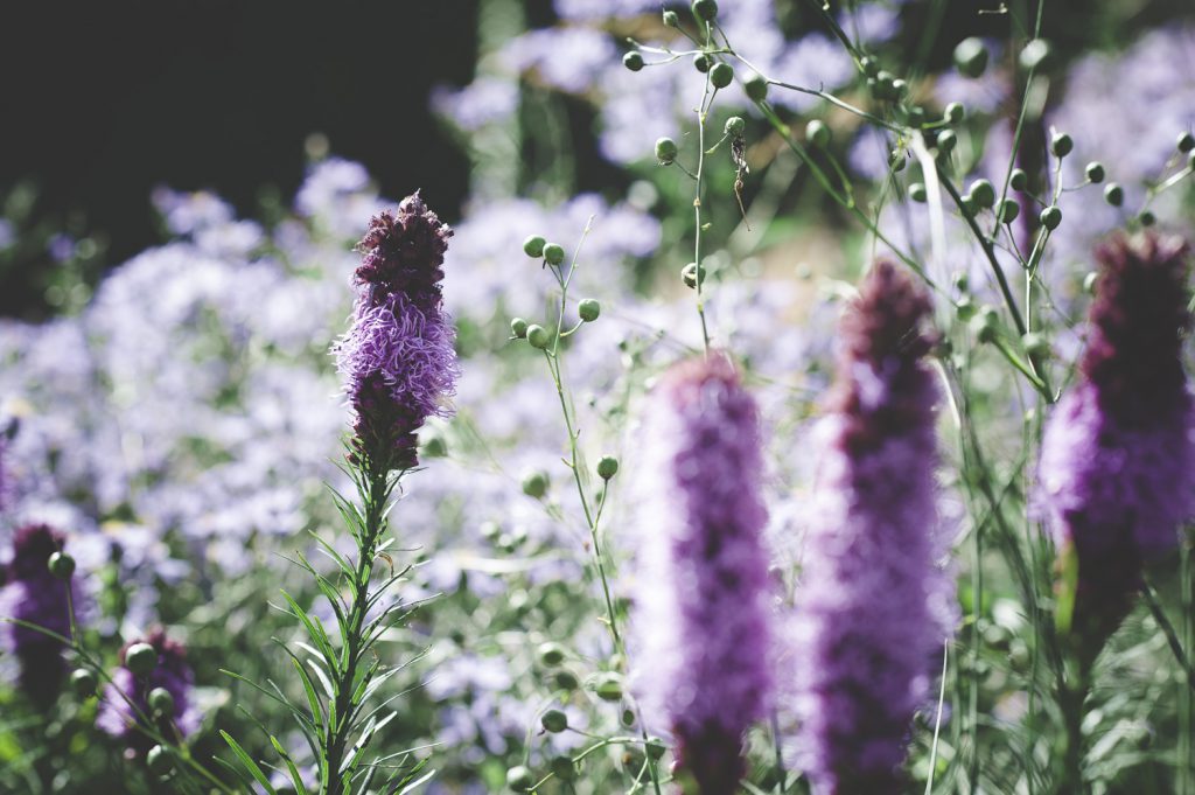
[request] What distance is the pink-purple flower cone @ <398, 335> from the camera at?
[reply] 65.3cm
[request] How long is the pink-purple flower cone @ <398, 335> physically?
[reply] 13.0cm
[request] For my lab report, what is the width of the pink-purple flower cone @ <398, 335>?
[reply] 4.9cm
